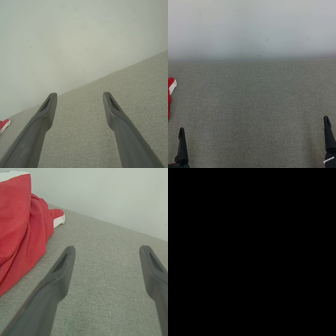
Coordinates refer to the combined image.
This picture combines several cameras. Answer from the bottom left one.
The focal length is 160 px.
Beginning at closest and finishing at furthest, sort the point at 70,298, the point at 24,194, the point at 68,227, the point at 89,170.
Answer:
the point at 70,298
the point at 24,194
the point at 68,227
the point at 89,170

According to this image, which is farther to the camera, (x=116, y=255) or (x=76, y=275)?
(x=116, y=255)

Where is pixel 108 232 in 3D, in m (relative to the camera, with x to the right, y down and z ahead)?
(0.065, -0.051, 0.408)

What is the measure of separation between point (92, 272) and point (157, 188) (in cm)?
45.2

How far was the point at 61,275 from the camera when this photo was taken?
0.280ft

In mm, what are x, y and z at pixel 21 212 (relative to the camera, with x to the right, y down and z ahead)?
(-98, -64, 268)

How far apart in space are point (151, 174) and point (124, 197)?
11.8cm

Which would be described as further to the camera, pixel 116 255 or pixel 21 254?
pixel 116 255

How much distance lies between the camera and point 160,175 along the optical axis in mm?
519

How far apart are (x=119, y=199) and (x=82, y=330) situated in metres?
0.504

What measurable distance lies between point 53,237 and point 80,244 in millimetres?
55

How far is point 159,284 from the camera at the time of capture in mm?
76

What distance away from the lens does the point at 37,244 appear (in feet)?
0.882

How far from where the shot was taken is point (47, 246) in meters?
0.306

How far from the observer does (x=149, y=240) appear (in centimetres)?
43.2

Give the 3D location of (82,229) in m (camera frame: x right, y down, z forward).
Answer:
(-0.001, -0.056, 0.389)

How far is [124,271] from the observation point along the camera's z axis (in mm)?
297

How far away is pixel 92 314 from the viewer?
222 mm

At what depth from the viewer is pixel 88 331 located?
0.672 ft

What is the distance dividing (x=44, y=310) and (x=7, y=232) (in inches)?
7.79

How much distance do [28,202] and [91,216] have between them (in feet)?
1.253

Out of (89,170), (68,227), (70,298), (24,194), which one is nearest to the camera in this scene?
(70,298)
